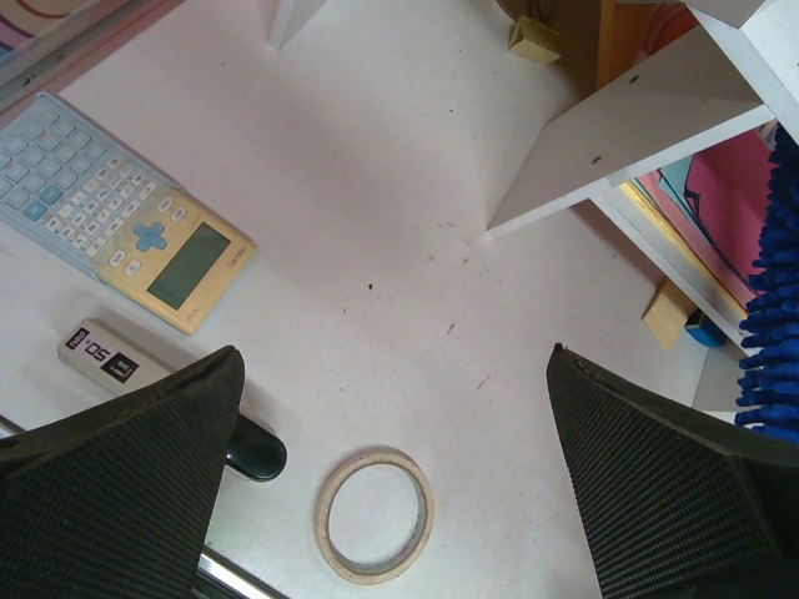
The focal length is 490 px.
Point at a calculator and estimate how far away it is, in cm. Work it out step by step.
Location: (125, 212)
Opposite edges: (75, 265), (148, 164)
Apparent span = √((148 - 75)² + (265 - 164)²) = 125 px
Actual span ≈ 8.0 cm
Distance = focal length · actual span / apparent span = 490 · 8.0 / 125 = 31.4 cm
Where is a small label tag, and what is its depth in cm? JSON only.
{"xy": [106, 356], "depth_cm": 27.8}
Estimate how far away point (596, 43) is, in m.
0.573
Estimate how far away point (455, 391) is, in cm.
41.8
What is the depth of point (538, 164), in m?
0.457
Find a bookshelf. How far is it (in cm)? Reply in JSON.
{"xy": [649, 125], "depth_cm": 33.2}
